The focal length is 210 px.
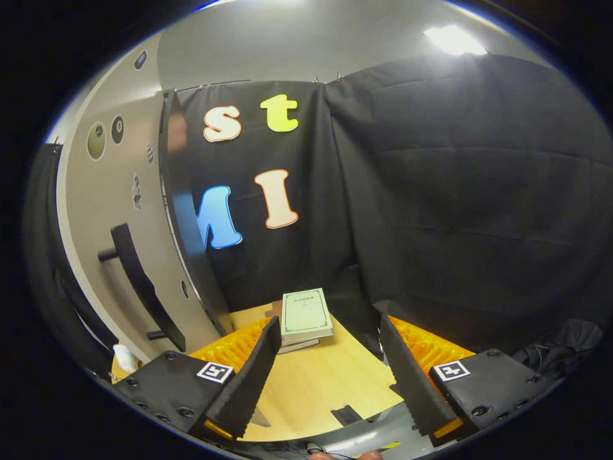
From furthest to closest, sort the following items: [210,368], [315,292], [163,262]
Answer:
[315,292] → [163,262] → [210,368]

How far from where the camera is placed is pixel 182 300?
312 millimetres

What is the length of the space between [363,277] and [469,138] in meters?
0.851

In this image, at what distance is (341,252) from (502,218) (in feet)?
2.541

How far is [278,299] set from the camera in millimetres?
1021

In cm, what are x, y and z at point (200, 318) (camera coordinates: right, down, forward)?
(-24.1, 21.7, 37.1)

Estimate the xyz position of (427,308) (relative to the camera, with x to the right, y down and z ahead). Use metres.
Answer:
(0.535, 0.401, 0.741)

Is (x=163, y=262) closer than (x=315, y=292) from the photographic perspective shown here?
Yes

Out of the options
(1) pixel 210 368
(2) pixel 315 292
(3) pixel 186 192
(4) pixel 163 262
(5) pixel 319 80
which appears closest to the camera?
(1) pixel 210 368

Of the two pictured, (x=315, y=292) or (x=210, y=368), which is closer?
(x=210, y=368)

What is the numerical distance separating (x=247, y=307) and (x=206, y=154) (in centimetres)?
86.4

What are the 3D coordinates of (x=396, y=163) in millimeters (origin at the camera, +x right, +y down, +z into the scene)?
(375, -326, 766)

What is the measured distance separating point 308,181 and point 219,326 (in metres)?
0.838

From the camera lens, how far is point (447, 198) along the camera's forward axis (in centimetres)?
62.7

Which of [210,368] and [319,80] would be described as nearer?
[210,368]

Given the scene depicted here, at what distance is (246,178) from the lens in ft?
2.979

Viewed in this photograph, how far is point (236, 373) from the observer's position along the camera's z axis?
0.073 m

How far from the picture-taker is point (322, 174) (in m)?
0.993

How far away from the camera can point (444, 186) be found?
62.9cm

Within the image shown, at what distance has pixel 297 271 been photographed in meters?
1.046

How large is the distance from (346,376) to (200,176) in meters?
1.037

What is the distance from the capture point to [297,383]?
46.6cm

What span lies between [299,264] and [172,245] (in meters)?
0.758
